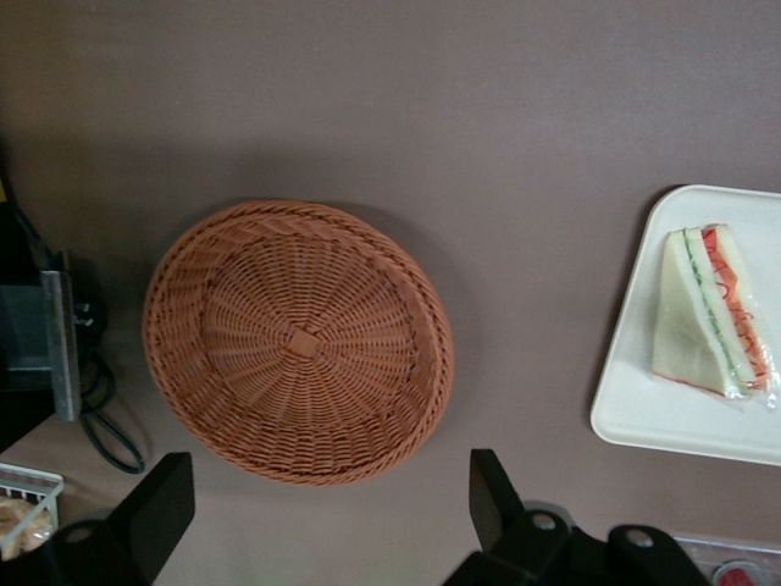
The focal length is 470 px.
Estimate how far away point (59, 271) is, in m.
0.404
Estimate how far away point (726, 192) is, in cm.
40.2
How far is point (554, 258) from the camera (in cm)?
43.8
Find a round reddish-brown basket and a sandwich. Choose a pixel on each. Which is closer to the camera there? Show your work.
Round reddish-brown basket: pixel (299, 341), depth ≈ 47.4 cm
Sandwich: pixel (709, 335), depth ≈ 41.1 cm
Comparison: 41.1 < 47.4
Answer: sandwich
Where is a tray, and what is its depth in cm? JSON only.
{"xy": [641, 409], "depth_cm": 48.3}
